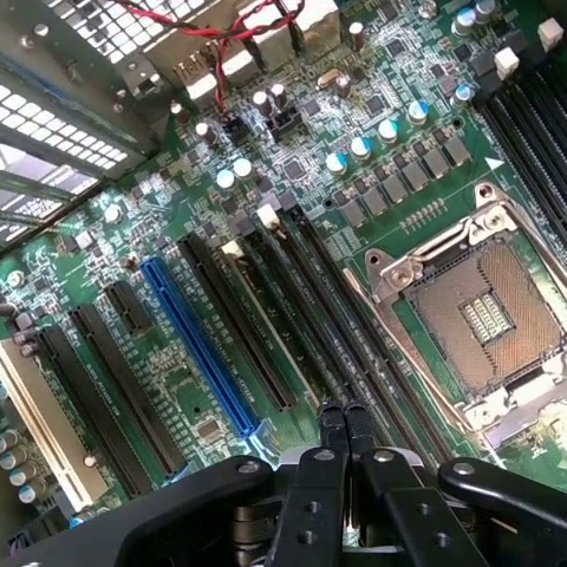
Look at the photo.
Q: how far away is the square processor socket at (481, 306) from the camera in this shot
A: I'd say 20.2 centimetres.
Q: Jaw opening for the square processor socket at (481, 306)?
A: I'd put it at 4.8 centimetres.
